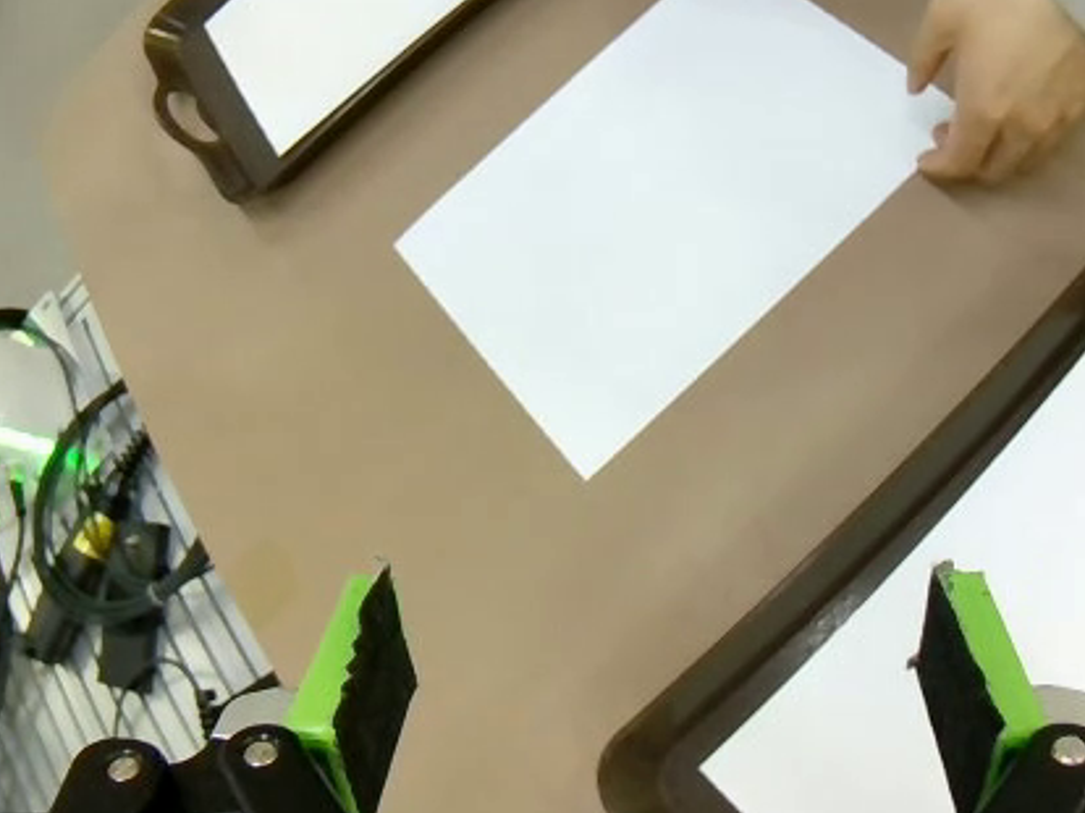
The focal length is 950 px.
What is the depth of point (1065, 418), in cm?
43.0
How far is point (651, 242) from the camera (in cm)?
53.4
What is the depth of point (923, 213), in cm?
49.6
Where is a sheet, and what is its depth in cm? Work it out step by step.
Location: (659, 205)
Opposite edges: (488, 363), (847, 29)
Size in pixels = √((847 - 488)² + (363 - 29)²) = 490 px
Physical size ≈ 29.4 cm
Depth = focal length · physical size / size in pixels = 950 · 29.4 / 490 = 57.0 cm
